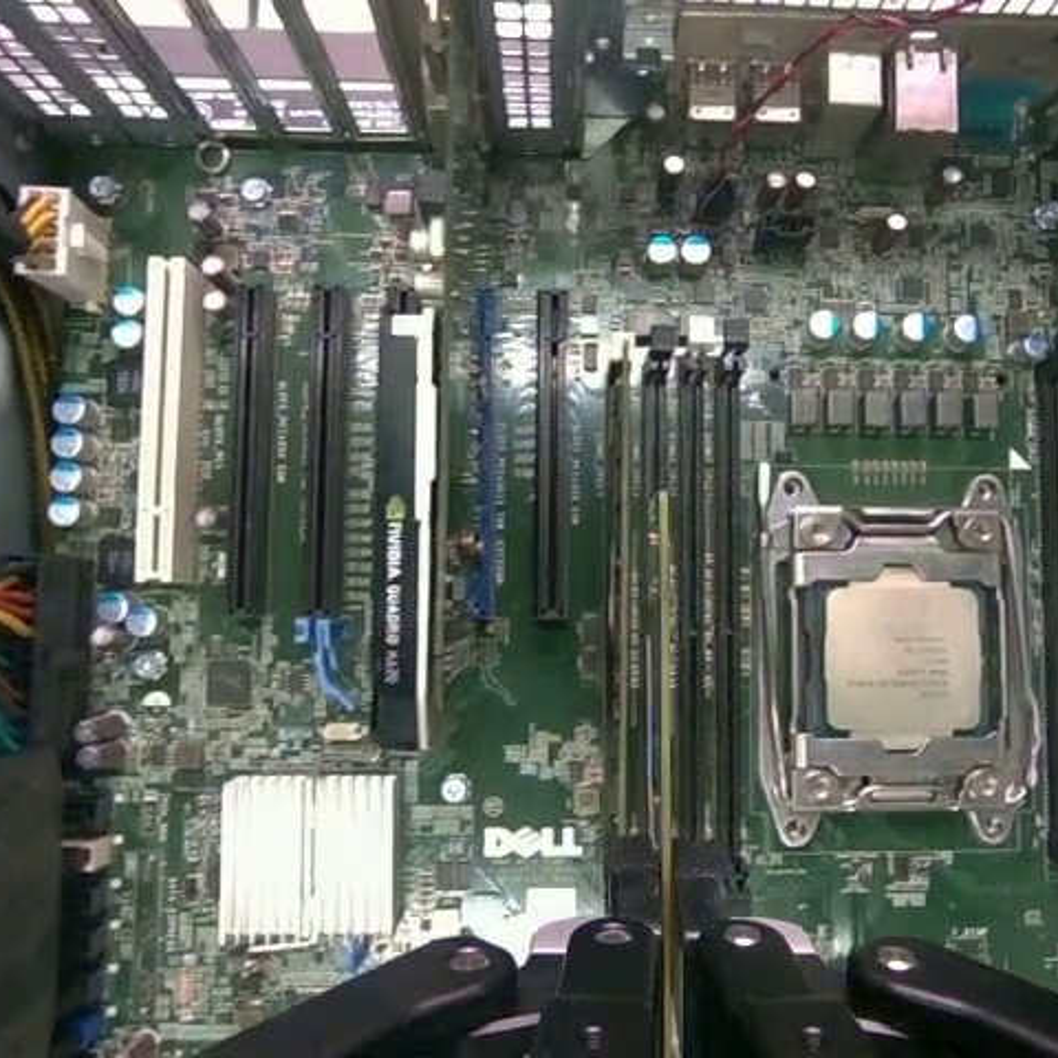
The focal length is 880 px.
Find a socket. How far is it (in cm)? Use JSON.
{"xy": [900, 655], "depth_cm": 23.7}
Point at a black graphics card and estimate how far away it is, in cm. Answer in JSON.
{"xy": [406, 530], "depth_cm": 17.2}
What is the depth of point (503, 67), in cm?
20.9
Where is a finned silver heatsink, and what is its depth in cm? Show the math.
Pixel: (309, 858)
Opposite edges: (221, 861), (397, 861)
Size in pixels = 397 - 221 = 176 px
Physical size ~ 4.5 cm
Depth = focal length * physical size / size in pixels = 880 * 4.5 / 176 = 22.5 cm
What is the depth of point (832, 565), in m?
0.24
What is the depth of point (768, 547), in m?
0.24
